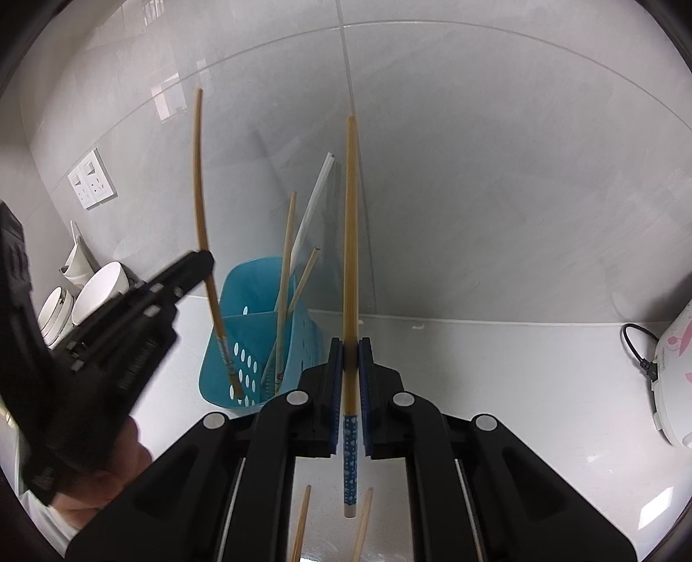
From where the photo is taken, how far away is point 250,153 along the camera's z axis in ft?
0.719

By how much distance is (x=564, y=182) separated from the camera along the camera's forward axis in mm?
170

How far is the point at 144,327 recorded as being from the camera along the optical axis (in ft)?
0.281

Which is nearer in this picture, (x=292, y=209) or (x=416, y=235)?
(x=292, y=209)

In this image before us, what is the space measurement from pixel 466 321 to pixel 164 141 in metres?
0.444

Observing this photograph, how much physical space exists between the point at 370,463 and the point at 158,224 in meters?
0.423

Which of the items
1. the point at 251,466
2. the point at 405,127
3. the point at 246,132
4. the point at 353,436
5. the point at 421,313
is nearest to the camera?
the point at 251,466

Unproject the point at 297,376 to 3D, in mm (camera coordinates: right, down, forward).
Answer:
(-47, 82, 216)

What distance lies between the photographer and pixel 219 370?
21.5cm

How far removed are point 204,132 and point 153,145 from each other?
89 millimetres

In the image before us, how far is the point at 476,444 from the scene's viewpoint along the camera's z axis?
5.9 centimetres

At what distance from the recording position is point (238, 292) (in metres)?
0.278

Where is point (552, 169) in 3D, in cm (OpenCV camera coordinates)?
(17.3, -9.7, 16.6)

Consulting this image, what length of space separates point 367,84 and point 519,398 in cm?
36.0

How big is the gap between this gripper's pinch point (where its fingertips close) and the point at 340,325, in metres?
0.238

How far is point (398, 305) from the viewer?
1.120 ft

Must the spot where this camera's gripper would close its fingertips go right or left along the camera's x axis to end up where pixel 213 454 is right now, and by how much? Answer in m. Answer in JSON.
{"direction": "left", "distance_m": 0.038}

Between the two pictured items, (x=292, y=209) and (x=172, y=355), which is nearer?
(x=292, y=209)

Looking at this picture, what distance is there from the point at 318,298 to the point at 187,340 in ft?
0.792

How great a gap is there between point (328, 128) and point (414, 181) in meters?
0.085

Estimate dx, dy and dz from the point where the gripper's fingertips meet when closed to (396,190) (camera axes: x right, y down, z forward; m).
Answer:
(0.038, -0.118, 0.095)

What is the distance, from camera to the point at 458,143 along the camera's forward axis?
17.9cm

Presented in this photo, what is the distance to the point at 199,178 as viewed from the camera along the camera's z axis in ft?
0.492

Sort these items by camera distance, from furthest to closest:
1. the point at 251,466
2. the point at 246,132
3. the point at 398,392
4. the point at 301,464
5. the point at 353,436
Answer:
1. the point at 301,464
2. the point at 246,132
3. the point at 353,436
4. the point at 398,392
5. the point at 251,466

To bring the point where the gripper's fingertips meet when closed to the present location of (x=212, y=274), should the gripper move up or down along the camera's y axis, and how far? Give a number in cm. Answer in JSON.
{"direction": "up", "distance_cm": 4.1}

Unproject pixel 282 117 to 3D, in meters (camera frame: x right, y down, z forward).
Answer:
(-0.059, -0.139, 0.188)

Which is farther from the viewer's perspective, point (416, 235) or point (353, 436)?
point (416, 235)
